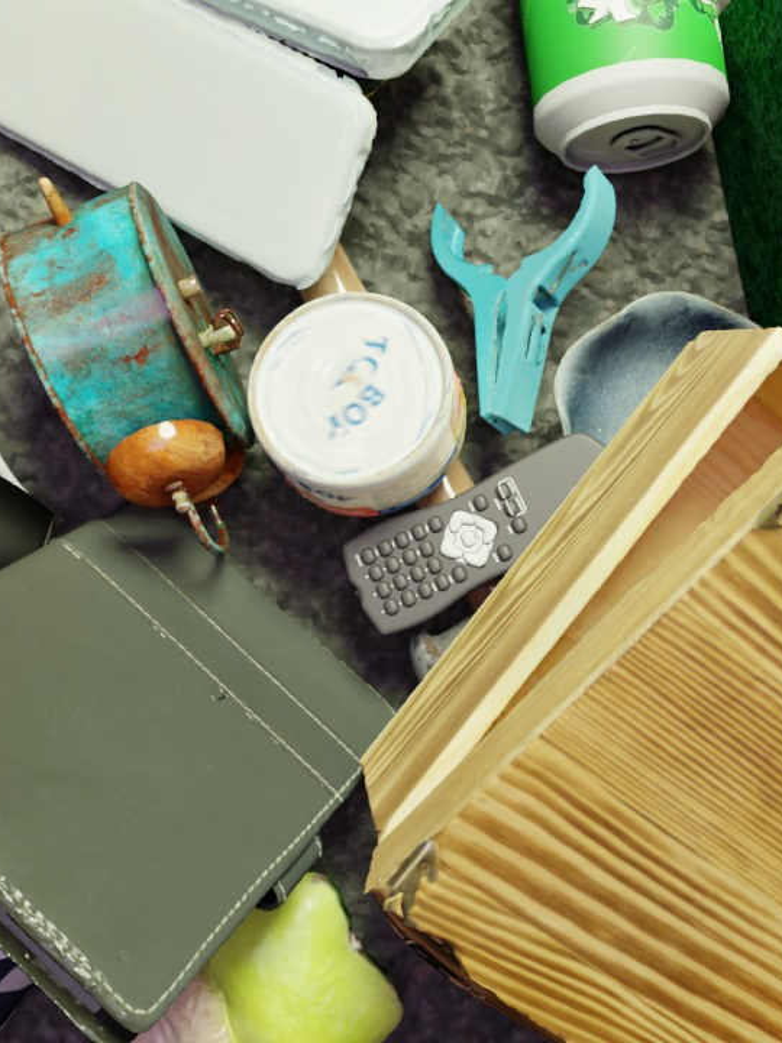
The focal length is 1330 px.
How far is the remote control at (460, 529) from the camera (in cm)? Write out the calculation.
Edge pixels: (348, 578), (603, 450)
True size parallel to the image plane ≈ 12.0 cm
Apparent size = sqrt((603 - 348)^2 + (578 - 450)^2) = 285 px
Depth = focal length * true size / apparent size = 1330 * 12.0 / 285 = 56.0 cm
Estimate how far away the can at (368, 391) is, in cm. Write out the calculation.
Edge pixels: (356, 292), (356, 516)
True size parallel to the image plane ≈ 9.3 cm
Apparent size = 516 - 292 = 224 px
Depth = focal length * true size / apparent size = 1330 * 9.3 / 224 = 55.2 cm
